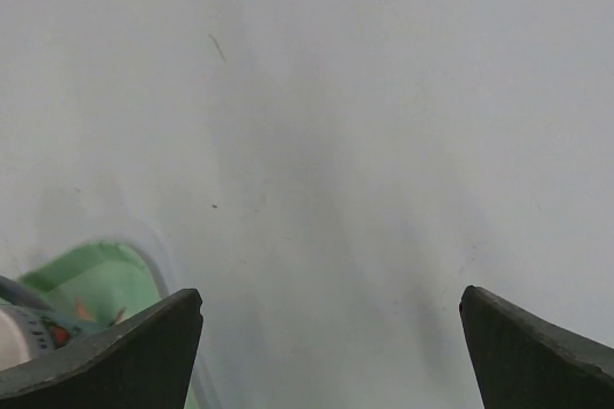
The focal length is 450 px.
- to reach the mug do the jaws go right?
- No
- How far forward, along the gripper's axis, is the mug from the tips of the jaws? Reply in plain English.
- Along the tool axis, the mug sits beyond the tool tip by 1.7 centimetres.
